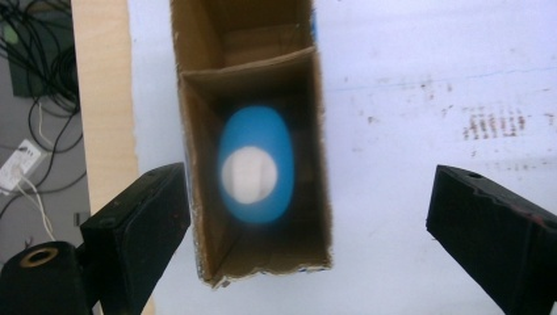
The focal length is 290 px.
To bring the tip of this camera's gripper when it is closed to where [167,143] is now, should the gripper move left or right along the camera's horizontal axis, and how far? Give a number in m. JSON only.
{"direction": "left", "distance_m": 0.158}

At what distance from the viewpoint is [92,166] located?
390 millimetres

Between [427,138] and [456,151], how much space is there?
0.04 m

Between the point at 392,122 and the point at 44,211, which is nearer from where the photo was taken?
the point at 392,122

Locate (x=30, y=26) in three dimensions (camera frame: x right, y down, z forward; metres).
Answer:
(-0.981, -0.520, 1.122)

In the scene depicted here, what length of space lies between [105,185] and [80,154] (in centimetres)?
95.0

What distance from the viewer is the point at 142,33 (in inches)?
14.68

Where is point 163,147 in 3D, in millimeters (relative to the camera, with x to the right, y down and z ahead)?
(-154, -14, 381)

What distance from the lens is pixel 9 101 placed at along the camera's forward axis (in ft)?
3.78

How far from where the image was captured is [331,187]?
0.38 m

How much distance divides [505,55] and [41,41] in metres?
1.49

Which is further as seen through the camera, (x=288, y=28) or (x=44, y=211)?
(x=44, y=211)

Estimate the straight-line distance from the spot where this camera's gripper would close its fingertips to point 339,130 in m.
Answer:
0.27

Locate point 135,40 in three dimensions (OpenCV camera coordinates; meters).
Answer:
(-0.188, -0.156, 0.374)

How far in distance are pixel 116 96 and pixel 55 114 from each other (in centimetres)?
103.1

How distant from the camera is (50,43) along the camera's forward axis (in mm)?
1123

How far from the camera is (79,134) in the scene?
1.15 meters

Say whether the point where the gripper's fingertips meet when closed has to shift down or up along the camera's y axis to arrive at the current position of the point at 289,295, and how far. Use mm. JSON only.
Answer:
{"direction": "down", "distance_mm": 183}

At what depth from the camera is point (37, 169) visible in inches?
45.86

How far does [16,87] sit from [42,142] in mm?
240

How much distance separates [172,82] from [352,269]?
0.35m

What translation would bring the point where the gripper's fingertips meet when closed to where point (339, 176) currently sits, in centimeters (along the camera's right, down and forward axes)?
(7.1, 1.7, 26.4)

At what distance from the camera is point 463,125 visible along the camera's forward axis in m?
0.37

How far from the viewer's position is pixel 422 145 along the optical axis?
37.1cm
